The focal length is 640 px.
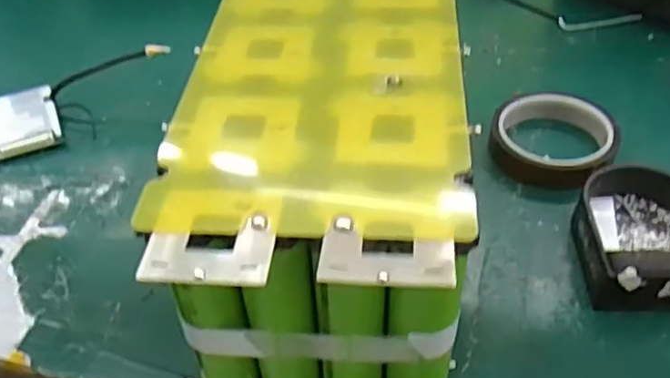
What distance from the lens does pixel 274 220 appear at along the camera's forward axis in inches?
10.05

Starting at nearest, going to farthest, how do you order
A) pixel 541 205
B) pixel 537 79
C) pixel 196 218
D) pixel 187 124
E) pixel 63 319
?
pixel 196 218, pixel 187 124, pixel 63 319, pixel 541 205, pixel 537 79

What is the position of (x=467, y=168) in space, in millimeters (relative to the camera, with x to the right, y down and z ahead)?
(57, -9, 276)

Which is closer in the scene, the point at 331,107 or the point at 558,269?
the point at 331,107

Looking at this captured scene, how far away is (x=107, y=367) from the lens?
0.372 m

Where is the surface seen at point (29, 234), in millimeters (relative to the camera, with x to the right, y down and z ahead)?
(-222, 33, 459)

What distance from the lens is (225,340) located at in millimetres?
309

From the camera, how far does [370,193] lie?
0.870 feet

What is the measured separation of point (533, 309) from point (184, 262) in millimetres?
236

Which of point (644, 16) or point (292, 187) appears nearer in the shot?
point (292, 187)

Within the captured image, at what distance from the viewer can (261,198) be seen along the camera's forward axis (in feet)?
0.867

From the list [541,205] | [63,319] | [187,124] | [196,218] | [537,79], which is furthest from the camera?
[537,79]

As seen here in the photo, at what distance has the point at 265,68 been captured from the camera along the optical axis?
1.113 ft

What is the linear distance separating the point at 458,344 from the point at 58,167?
347 mm

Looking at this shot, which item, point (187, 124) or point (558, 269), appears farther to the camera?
point (558, 269)

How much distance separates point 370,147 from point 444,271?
0.078m

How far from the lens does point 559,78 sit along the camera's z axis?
561 millimetres

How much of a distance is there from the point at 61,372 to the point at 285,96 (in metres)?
0.214

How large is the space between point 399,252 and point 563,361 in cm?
17.8

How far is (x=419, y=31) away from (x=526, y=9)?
33.5cm

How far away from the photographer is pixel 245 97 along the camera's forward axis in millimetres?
321

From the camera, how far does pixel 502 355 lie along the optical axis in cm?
36.5

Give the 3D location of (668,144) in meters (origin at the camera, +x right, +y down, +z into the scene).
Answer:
(0.253, -0.033, 0.494)
